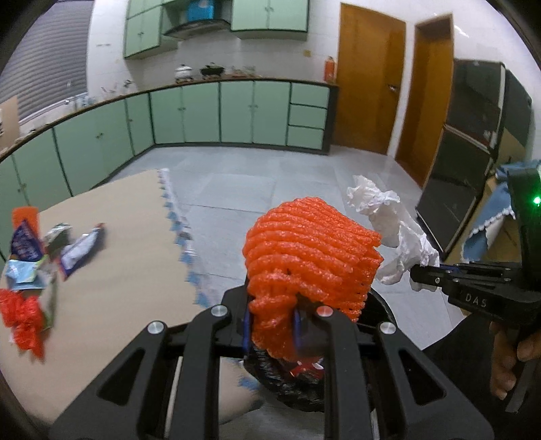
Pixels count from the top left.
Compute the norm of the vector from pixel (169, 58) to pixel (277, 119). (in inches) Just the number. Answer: 74.9
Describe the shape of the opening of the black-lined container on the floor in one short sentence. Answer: Its opening is round.
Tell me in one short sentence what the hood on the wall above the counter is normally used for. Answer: It is normally used to draw away smoke, steam and smells from cooking.
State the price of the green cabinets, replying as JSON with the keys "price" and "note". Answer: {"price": null, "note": "The price can't be told from the photo."}
